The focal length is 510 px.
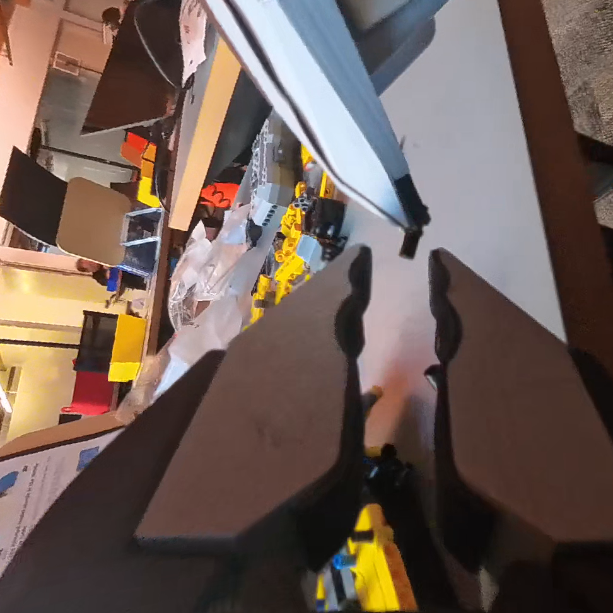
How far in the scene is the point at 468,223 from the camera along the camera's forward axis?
0.711 feet

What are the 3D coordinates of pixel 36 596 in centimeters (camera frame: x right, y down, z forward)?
(-2.9, 3.3, 6.5)

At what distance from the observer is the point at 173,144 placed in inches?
85.40

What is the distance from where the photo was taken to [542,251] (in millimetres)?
169

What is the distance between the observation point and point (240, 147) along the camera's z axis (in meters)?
0.81

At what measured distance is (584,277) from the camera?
167 mm

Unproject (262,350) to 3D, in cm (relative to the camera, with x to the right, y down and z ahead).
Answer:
(-0.7, 0.8, 9.8)

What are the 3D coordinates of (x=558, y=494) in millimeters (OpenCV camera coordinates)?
(35, 26, 64)

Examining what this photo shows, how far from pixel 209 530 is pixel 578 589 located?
46mm

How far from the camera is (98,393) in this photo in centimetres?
424.7

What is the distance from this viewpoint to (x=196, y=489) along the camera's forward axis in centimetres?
7.4

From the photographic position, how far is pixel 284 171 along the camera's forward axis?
478 millimetres

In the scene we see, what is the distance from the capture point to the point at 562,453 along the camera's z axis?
69 mm
